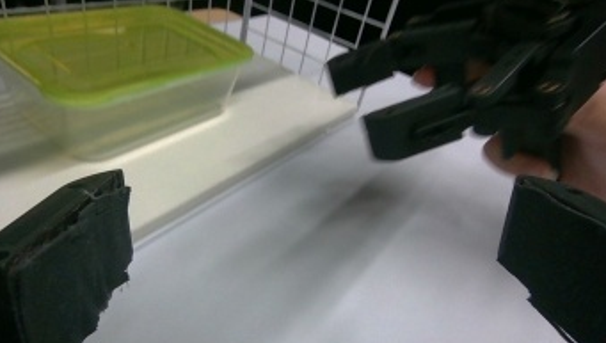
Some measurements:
Which of point (153, 237) and point (82, 43) is the camera farther from?
A: point (153, 237)
B: point (82, 43)

B

Given point (395, 251) and point (159, 47), return the one closer to the camera.
A: point (395, 251)
B: point (159, 47)

A

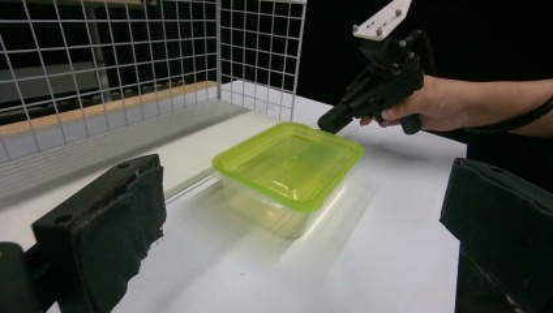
Which of point (163, 300) and point (262, 201) is the camera farther from?
A: point (163, 300)
B: point (262, 201)

B

Given point (227, 266) and point (108, 134), return the one closer to the camera.
A: point (108, 134)
B: point (227, 266)

B

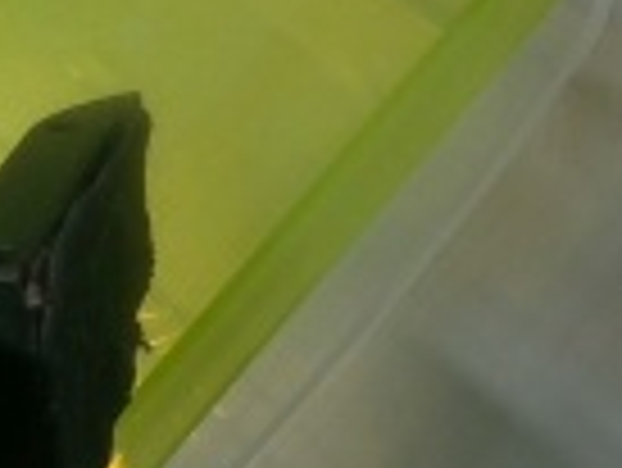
Which of point (597, 374) and point (20, 61) is the camera farther from?
A: point (597, 374)
B: point (20, 61)

B

Given point (533, 433) and point (120, 52), return the one closer to the camera.
A: point (533, 433)
B: point (120, 52)

A

